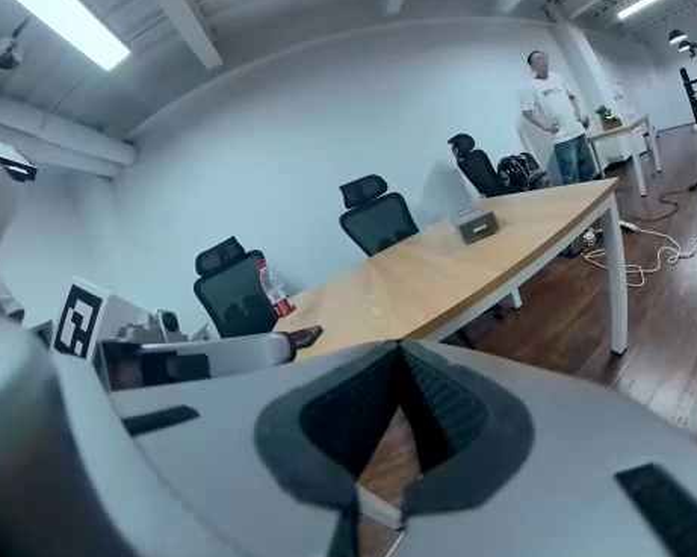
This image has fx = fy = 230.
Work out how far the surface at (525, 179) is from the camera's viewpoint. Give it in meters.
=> 1.344 m
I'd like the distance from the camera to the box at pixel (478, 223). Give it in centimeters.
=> 58.5 cm
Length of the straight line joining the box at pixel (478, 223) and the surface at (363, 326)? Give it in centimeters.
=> 43.9 cm
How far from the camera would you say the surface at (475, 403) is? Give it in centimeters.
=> 6.7 cm
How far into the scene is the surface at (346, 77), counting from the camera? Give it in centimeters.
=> 157.2 cm
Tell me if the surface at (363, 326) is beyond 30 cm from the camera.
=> yep
